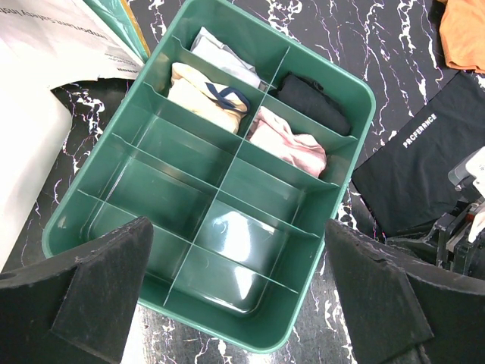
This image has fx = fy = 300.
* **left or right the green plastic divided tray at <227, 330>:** left
